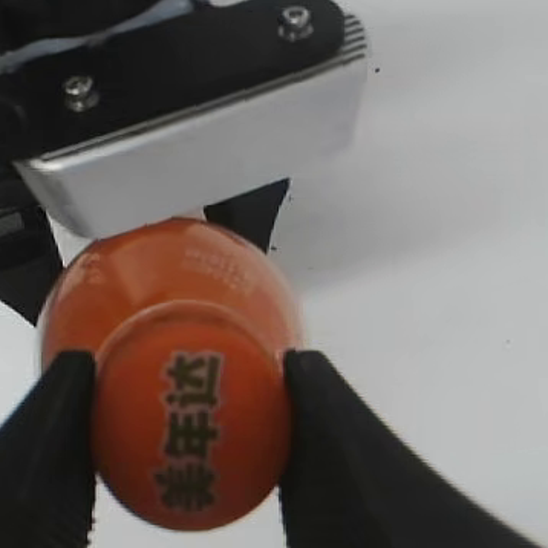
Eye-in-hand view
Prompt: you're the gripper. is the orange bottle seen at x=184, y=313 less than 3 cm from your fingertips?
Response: yes

